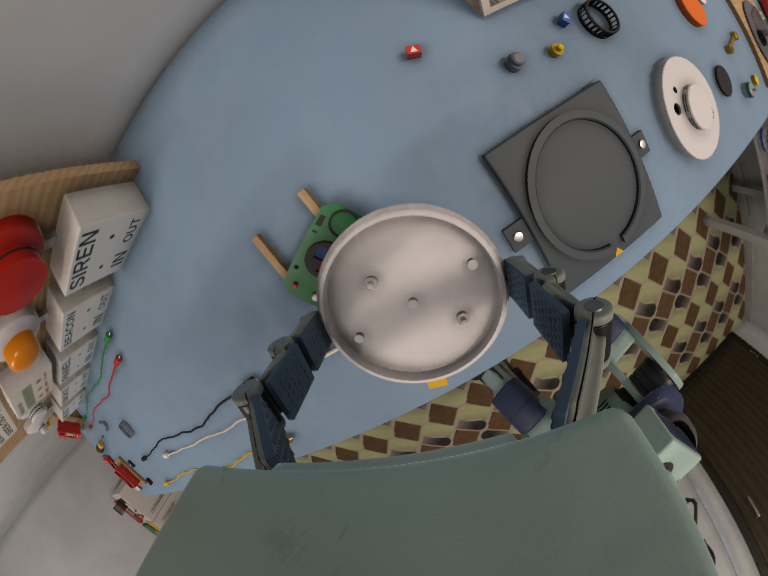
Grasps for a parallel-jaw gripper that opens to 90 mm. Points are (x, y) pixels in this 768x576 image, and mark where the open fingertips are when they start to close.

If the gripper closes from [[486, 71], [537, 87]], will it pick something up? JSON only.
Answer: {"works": false, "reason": "slips"}

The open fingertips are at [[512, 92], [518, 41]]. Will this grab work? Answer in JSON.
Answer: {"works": true}

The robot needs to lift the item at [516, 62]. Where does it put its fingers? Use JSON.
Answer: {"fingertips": [[495, 50], [529, 79]]}

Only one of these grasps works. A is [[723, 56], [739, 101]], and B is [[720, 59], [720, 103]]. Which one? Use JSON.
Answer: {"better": "B", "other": "misses"}

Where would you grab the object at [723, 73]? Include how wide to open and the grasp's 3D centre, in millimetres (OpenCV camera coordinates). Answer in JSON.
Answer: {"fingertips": [[712, 57], [728, 104]], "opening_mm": 67, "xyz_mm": [442, -272, 118]}

